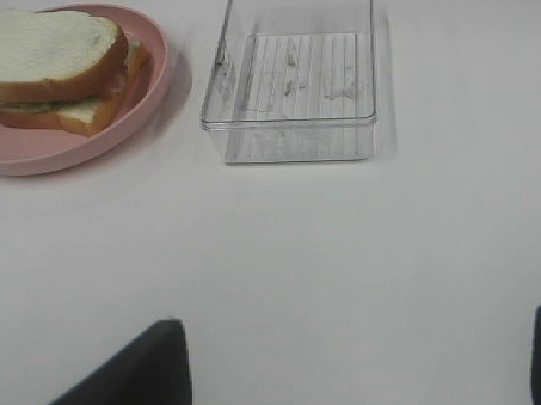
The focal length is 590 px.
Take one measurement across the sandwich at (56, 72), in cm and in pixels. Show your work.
True span ≈ 10.6 cm
Edges: (50, 127), (63, 11)
Apparent span = √((63 − 50)² + (127 − 11)²) = 117 px
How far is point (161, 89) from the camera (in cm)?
50.9
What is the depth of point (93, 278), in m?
0.416
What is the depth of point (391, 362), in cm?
36.4
